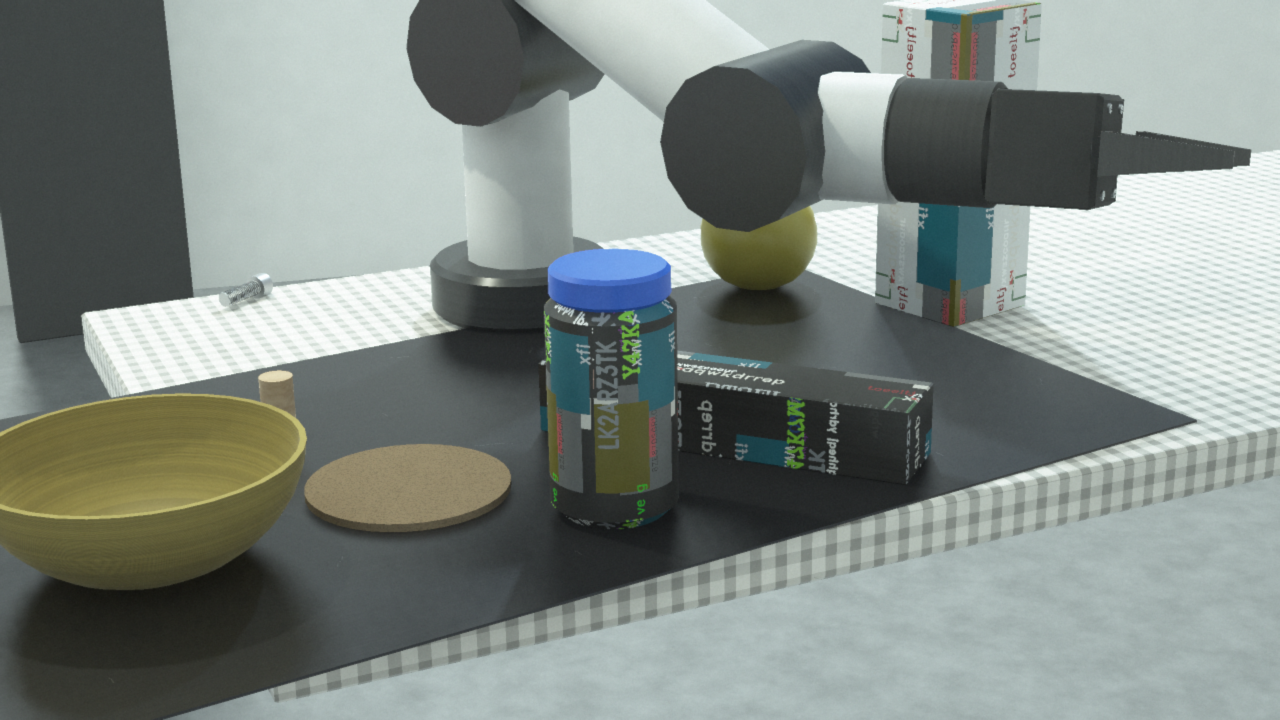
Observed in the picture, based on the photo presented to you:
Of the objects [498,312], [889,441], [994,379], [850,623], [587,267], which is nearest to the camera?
[587,267]

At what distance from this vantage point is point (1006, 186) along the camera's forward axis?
35.88 inches

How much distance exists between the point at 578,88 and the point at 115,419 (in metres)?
0.394

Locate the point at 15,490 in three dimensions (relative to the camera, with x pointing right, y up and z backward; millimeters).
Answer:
(-285, -60, -827)

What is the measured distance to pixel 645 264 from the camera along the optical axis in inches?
32.56

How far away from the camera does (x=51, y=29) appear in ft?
12.294

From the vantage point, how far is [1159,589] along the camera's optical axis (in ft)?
8.876

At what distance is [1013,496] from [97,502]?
0.441 meters

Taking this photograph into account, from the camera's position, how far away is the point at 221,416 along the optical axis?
0.871 meters

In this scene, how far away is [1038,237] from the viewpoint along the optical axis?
1322 mm

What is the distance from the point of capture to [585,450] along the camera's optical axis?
2.718ft

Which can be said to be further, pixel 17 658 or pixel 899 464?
pixel 899 464

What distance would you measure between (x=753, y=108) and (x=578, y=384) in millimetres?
205

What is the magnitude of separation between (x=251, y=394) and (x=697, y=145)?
0.955 feet

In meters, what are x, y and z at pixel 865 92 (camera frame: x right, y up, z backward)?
(0.118, 0.139, -0.945)

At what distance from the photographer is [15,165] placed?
379.6cm
